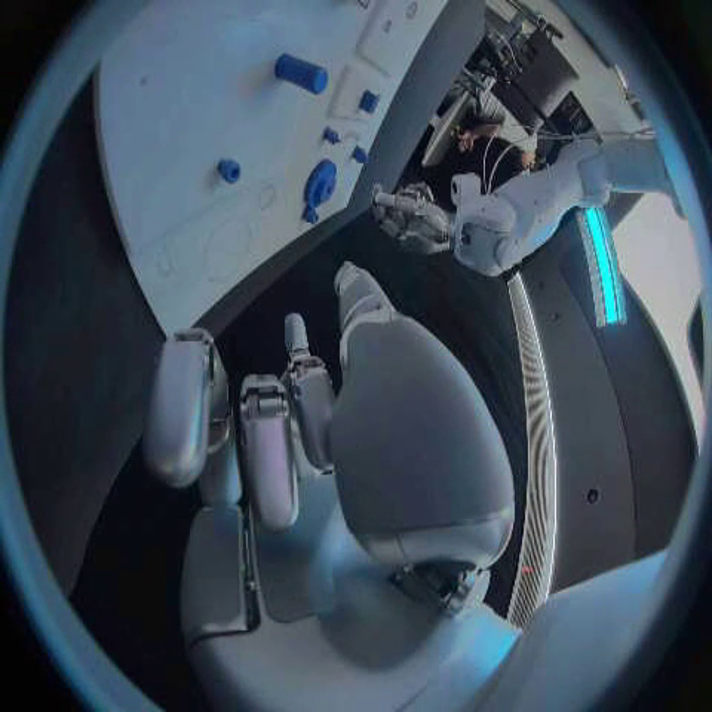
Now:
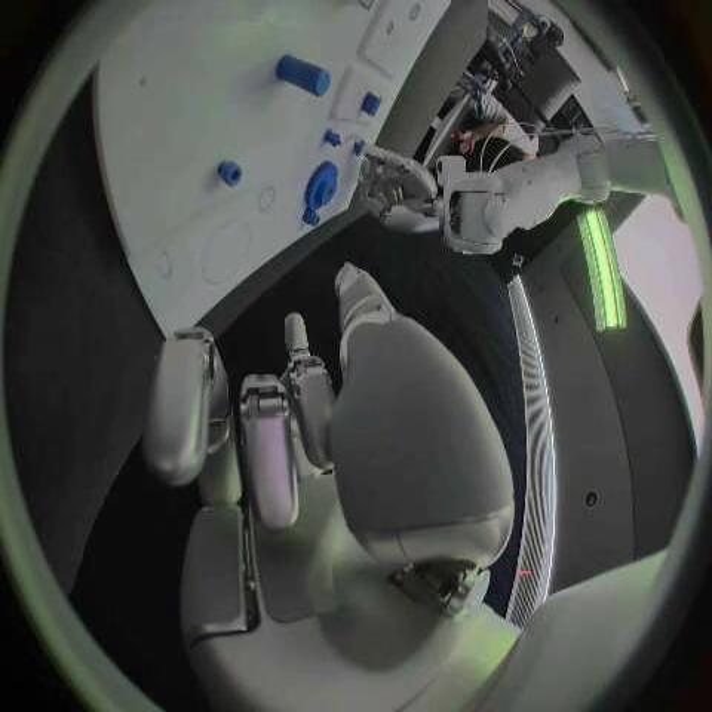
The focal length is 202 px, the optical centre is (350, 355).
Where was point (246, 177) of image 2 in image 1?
[246, 175]
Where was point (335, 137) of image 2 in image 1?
[334, 135]
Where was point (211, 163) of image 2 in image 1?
[211, 162]
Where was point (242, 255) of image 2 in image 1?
[242, 254]
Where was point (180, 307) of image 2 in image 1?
[180, 306]
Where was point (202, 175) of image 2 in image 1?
[202, 173]
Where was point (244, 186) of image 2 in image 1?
[243, 183]
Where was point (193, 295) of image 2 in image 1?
[193, 294]
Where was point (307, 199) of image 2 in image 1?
[306, 197]
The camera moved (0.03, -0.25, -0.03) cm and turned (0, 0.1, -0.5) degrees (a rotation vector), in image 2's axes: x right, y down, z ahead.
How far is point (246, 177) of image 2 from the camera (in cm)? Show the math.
Match in image 1: (246, 175)
Lens distortion: too large to triangulate
Estimated depth ≈ 13.6 cm
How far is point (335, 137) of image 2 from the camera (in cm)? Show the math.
Match in image 1: (334, 135)
Lens distortion: too large to triangulate
Estimated depth ≈ 18.7 cm
